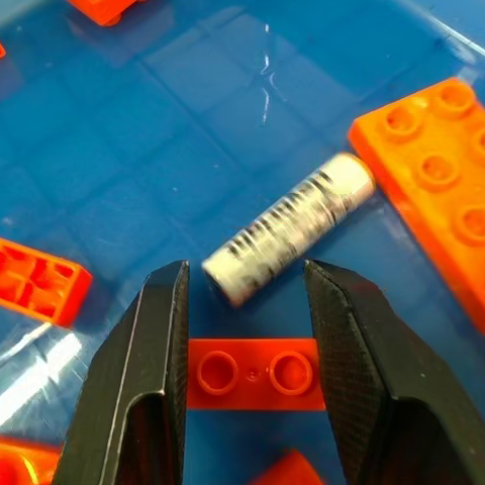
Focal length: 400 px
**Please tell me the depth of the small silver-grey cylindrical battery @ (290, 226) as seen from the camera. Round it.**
11cm

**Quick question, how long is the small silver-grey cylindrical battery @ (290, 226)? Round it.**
5cm

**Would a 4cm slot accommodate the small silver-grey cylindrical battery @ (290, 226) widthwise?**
Yes

